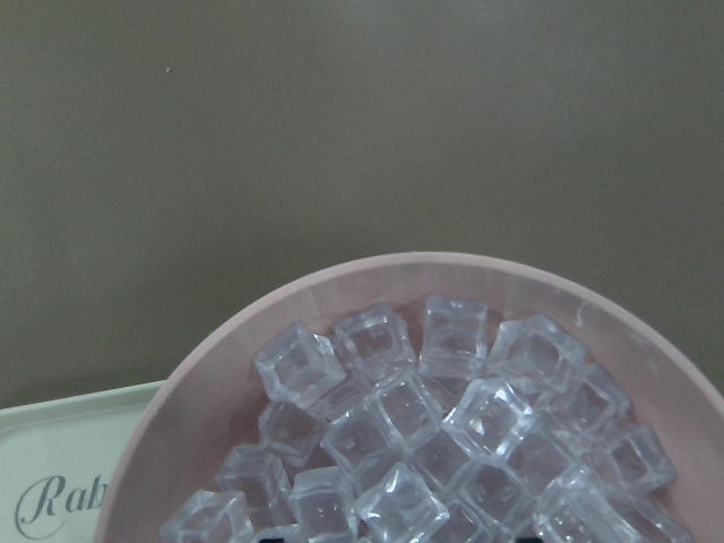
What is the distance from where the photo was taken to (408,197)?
0.267 meters

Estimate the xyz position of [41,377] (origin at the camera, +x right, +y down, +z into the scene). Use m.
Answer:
(-0.161, 0.051, 0.263)

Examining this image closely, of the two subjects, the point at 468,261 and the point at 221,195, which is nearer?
the point at 468,261

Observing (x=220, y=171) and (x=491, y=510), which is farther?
(x=220, y=171)

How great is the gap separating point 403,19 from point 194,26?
4.50 inches

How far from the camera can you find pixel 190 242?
0.886 feet

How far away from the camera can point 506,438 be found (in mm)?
188

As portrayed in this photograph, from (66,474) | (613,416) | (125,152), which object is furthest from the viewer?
(125,152)

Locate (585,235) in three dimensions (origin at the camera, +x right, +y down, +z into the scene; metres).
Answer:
(0.110, -0.019, 0.259)

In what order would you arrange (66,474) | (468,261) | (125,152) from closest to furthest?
(468,261) < (66,474) < (125,152)

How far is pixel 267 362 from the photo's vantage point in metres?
0.188

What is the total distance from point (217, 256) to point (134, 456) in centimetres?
12.9

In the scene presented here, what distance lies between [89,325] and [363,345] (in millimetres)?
155

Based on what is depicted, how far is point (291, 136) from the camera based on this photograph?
0.904 ft

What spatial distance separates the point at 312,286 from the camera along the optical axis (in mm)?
162

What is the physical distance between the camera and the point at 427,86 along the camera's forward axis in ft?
0.903

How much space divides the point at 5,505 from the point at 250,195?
0.192m

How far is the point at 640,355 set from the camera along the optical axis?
161 mm

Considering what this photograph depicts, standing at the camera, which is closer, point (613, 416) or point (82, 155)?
point (613, 416)

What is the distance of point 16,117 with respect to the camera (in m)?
0.286

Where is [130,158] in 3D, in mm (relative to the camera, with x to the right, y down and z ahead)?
(-123, -61, 279)

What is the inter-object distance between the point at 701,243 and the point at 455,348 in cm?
15.1

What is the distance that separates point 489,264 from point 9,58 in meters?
0.295
